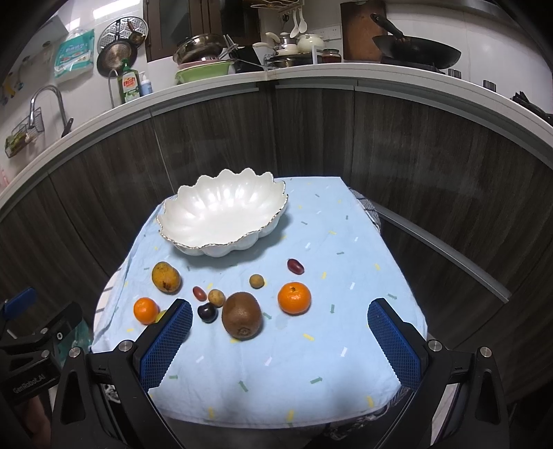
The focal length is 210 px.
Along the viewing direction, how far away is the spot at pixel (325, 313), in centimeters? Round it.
approx. 29cm
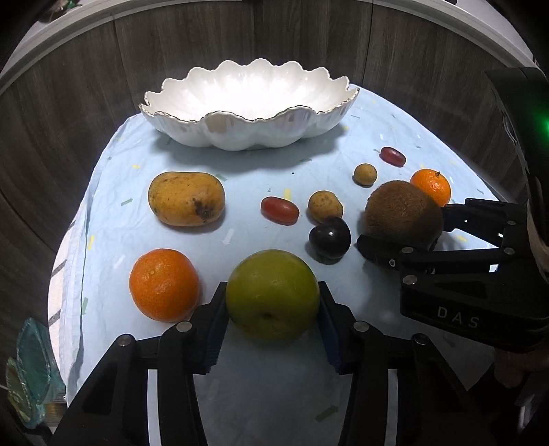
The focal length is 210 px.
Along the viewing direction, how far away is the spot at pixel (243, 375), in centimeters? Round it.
approx. 10cm
